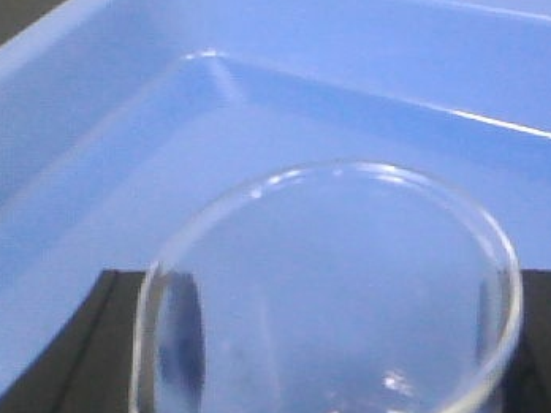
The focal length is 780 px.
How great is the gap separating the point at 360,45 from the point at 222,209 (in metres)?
0.108

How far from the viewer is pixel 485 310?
0.353 feet

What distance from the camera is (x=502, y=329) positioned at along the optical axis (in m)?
0.099

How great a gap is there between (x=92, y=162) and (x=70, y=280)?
0.129 feet

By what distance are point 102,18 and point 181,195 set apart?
0.194 ft

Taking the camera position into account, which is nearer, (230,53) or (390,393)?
(390,393)

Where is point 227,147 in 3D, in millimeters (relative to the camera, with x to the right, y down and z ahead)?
(-14, -18, 234)

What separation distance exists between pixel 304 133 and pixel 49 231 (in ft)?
0.248

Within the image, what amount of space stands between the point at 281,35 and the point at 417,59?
48mm

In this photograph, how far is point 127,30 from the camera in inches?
9.48

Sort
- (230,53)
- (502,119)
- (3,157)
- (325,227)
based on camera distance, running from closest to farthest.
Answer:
1. (325,227)
2. (502,119)
3. (3,157)
4. (230,53)

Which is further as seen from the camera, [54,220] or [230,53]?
[230,53]

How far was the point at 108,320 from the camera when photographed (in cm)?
10.3

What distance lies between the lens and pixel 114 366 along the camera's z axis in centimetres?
9.5

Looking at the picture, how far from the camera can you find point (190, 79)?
0.827 feet

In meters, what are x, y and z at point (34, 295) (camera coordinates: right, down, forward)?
(-0.062, 0.022, 0.212)

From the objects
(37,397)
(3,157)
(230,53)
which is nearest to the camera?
(37,397)

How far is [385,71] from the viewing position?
216 millimetres

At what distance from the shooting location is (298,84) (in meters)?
0.238

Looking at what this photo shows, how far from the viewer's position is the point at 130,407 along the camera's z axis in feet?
0.291

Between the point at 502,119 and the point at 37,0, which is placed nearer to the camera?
the point at 502,119

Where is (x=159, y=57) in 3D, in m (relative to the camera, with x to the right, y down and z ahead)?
(-0.037, -0.047, 0.248)

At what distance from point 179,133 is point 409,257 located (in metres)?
0.130
